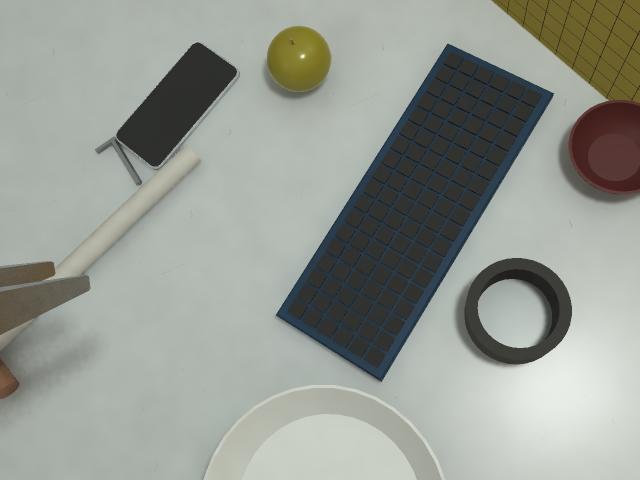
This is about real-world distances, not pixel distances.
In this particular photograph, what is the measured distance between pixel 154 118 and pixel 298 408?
14.86 inches

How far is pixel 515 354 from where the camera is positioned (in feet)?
2.246

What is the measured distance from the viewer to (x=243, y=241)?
80.7 centimetres

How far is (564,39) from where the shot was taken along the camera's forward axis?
102.3 centimetres

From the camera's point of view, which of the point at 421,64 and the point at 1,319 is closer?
the point at 1,319

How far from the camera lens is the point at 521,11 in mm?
1064

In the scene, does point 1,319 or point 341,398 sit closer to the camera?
point 1,319

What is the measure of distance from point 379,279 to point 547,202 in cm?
19.5

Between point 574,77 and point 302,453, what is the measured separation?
495mm

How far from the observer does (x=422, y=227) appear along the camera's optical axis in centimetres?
76.5

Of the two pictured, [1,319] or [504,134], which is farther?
[504,134]

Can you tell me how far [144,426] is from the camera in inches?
30.43

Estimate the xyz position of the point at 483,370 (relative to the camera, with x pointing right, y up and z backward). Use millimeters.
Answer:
(164, -131, -732)

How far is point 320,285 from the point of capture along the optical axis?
763 millimetres

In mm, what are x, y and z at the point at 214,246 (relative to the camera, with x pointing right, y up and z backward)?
(-118, -7, -811)

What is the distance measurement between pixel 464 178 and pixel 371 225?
0.360 ft

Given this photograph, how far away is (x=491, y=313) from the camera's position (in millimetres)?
745
